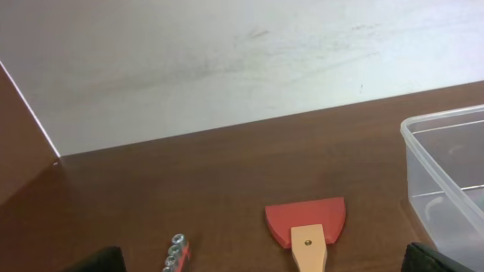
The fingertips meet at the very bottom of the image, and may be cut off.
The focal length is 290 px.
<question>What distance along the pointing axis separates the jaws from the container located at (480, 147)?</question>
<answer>207 mm from the fingertips.</answer>
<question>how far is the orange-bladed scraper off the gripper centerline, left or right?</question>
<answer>About 45 mm right, I think.</answer>
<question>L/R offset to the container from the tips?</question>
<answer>About 225 mm right.</answer>
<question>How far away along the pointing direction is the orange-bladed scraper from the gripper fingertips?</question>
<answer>Close to 193 mm.</answer>
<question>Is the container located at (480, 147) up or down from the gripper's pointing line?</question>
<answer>Move down.</answer>
